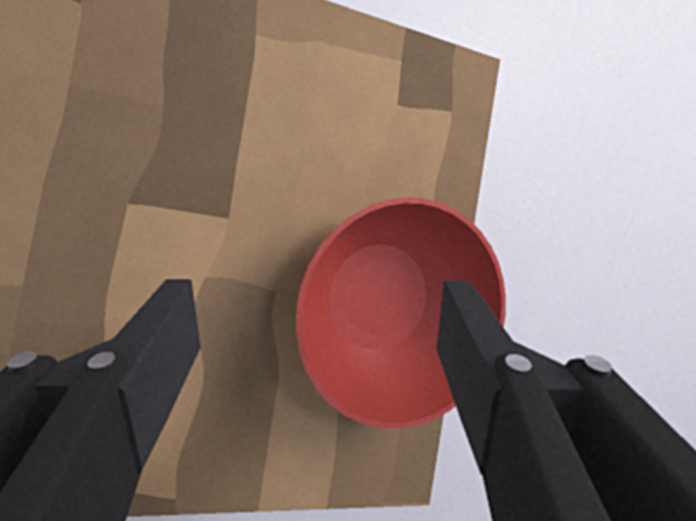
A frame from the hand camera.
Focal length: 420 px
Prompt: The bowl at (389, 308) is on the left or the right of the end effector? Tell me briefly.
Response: The bowl at (389, 308) is positioned to the gripper's right.

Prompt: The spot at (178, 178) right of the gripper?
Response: no

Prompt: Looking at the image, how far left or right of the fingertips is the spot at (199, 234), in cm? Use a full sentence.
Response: To be in line with the spot at (199, 234), the fingertips should slide 6.9 cm left.

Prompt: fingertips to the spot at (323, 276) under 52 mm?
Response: no

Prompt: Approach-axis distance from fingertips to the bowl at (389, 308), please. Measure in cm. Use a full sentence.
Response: In the pointing direction, the distance still to close between the jaws and the bowl at (389, 308) is 11.8 cm.

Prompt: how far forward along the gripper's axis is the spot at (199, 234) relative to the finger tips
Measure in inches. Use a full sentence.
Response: The forward offset of the spot at (199, 234) from the gripper's fingertips along the gripper's axis is 4.2 in.

